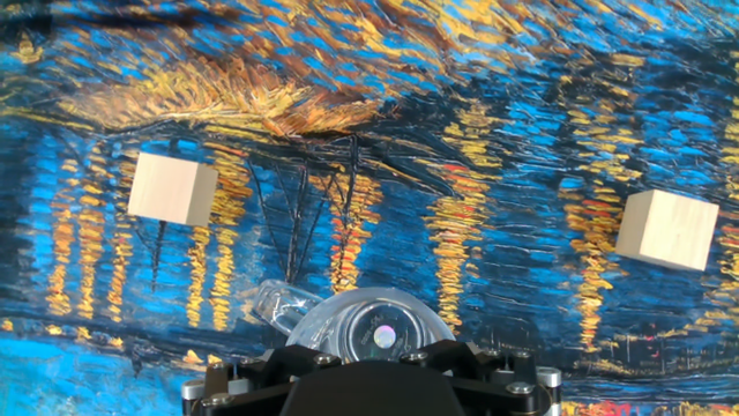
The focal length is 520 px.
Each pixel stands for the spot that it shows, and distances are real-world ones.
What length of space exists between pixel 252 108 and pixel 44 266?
28.4 centimetres

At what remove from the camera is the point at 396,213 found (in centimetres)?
54.3

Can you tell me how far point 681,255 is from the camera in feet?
1.533

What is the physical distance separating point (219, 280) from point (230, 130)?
0.527 ft

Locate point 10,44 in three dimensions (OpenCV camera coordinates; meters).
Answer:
(-0.408, -0.192, 0.583)

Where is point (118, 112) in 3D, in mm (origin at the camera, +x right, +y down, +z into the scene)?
(-279, -112, 571)

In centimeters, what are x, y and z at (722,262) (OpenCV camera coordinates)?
(34.5, 4.7, 51.8)

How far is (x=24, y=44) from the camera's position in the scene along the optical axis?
58.2 centimetres

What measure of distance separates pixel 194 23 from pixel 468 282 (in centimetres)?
40.3

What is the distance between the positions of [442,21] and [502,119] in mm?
122

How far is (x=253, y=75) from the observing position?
56.1 centimetres

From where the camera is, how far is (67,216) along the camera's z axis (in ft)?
1.864

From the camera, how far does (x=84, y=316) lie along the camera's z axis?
56.1 centimetres

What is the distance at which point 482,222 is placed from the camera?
537mm

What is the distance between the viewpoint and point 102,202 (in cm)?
56.6

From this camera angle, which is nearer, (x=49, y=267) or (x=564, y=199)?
(x=564, y=199)

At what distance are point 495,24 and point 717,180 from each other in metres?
0.273

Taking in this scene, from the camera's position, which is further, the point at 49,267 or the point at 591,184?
the point at 49,267

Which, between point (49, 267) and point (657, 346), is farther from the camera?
point (49, 267)

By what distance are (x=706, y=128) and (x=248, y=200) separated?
0.474 meters

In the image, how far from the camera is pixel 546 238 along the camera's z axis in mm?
532
